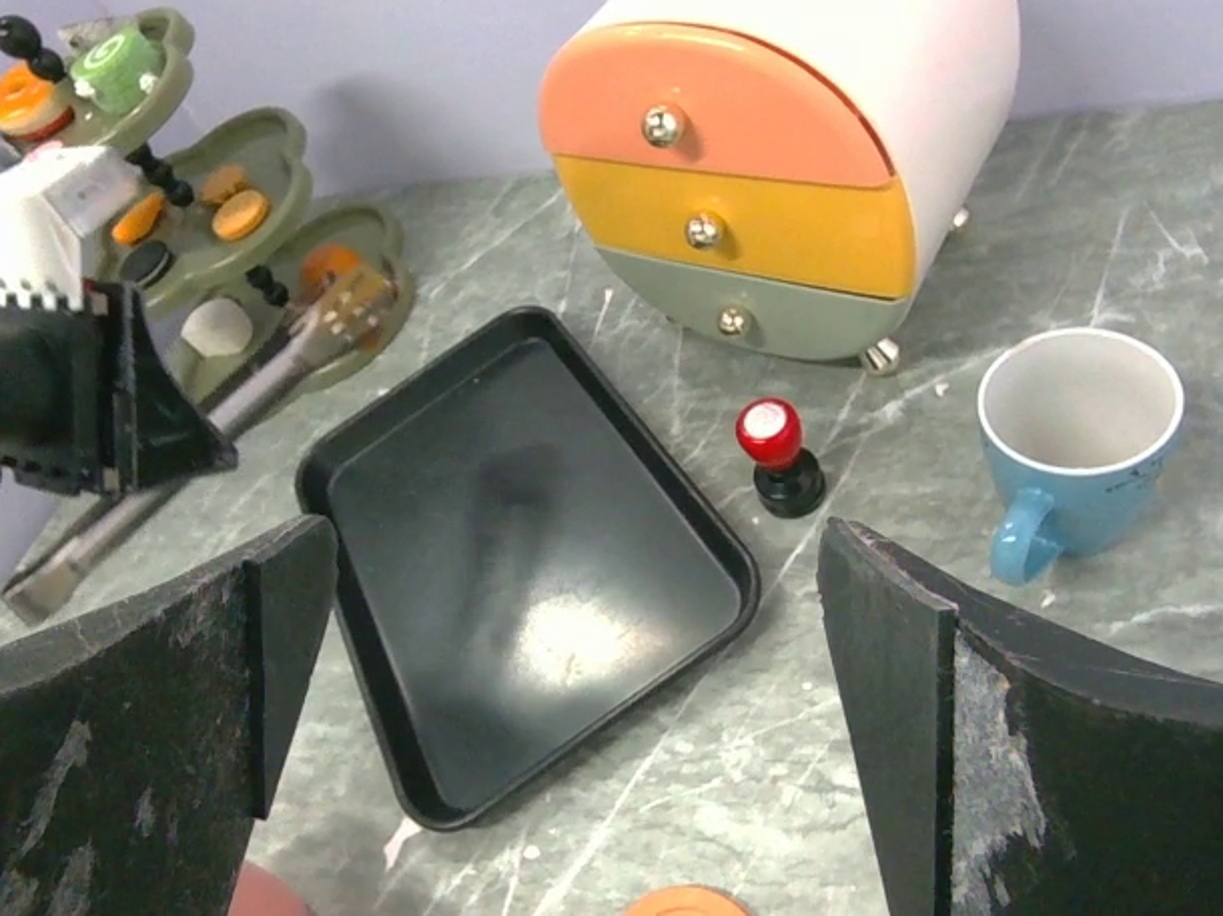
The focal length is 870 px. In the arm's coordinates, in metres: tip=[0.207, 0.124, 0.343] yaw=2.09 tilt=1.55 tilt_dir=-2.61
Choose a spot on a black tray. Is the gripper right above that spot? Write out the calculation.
Black tray: at (546, 570)
Where the gripper would land: (853, 903)
Error right in the picture ≈ -0.162 m
Error up in the picture ≈ 0.203 m
Picture right, in the arm's axes = (cos(yaw), sin(yaw)) = (cos(2.09), sin(2.09)) = (-0.496, 0.868)
Picture up, in the arm's axes = (-sin(yaw), cos(yaw)) = (-0.868, -0.496)
Move = error right × picture right + error up × picture up = -0.162 × (-0.496, 0.868) + 0.203 × (-0.868, -0.496) = (-0.096, -0.241) m
Goal = tip + move = (0.207, 0.124) + (-0.096, -0.241) = (0.111, -0.117) m
Length of the move = √((-0.096)² + (-0.241)²) = 0.259 m
Lined up (within 0.02 m)? 0.259 ≥ 0.02, so no
